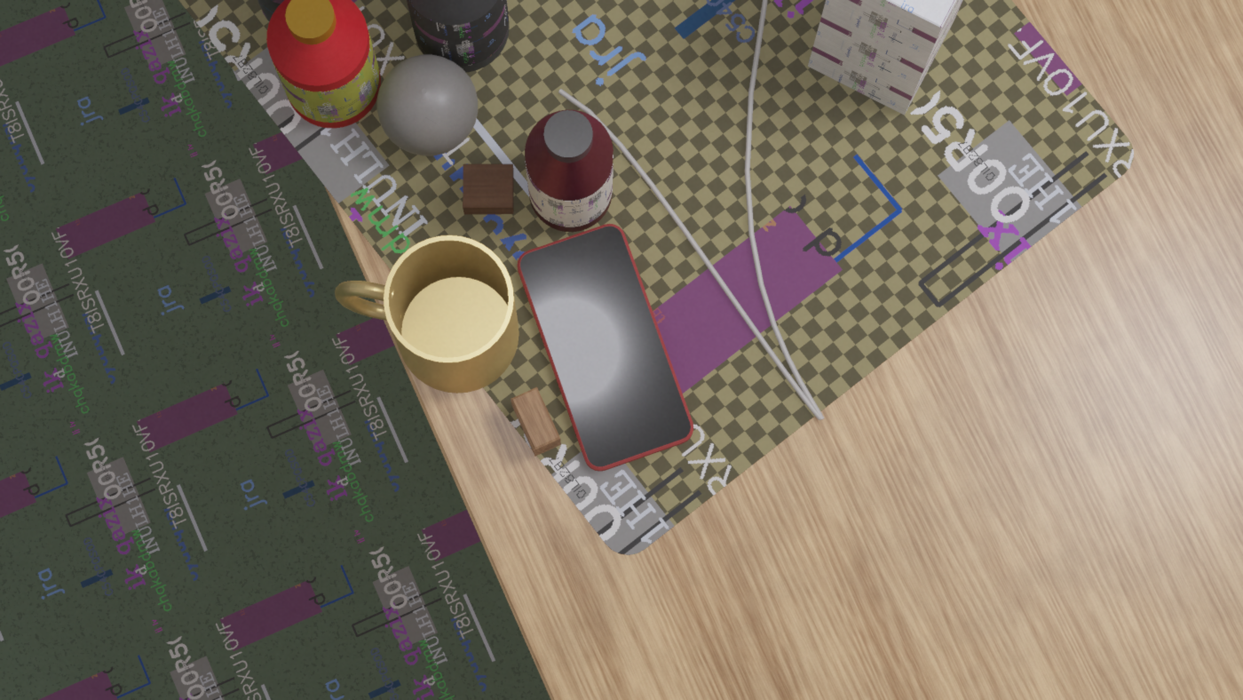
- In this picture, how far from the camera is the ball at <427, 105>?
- Approximately 1.67 meters.
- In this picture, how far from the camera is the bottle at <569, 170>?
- Approximately 1.60 meters.
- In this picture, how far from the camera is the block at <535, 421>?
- Approximately 1.67 meters.
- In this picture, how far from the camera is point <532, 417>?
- Approximately 1.67 meters.
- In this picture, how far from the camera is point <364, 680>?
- Approximately 2.32 meters.
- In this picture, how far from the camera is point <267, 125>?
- Approximately 2.41 meters.
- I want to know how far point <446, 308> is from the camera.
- Approximately 1.71 meters.
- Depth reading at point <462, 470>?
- Approximately 1.69 meters.
